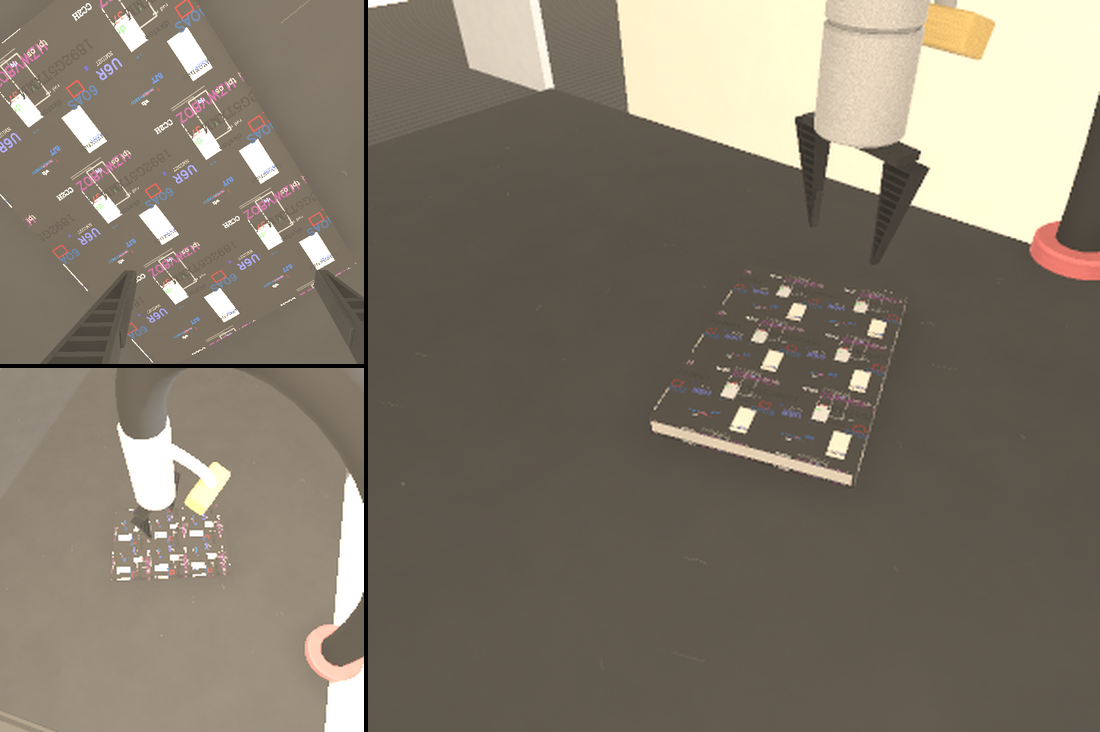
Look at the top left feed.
Range to the book seen at <146, 168>? Answer in inches. A rough figure will do.
Approximately 9 inches

camera to the spot at pixel <185, 52> distance pls
Answer in inches. A rough figure will do.
Approximately 8 inches

I'd like to know the distance between the book seen at <146, 168> and the spot at pixel <185, 52>. Answer in inches. A rough figure will do.
Approximately 3 inches

what's the real distance the spot at pixel <23, 268> to the spot at pixel <168, 319>
Answer in inches. A rough figure will do.
Approximately 4 inches

What's farther from the viewpoint: the spot at pixel <168, 319> or the spot at pixel <202, 46>?
The spot at pixel <168, 319>

The spot at pixel <109, 94> — depth? Answer in inches. A rough figure will do.
Approximately 9 inches

Looking at this photo, what's the depth of the spot at pixel <91, 253>? Answer in inches. A rough figure will do.
Approximately 10 inches

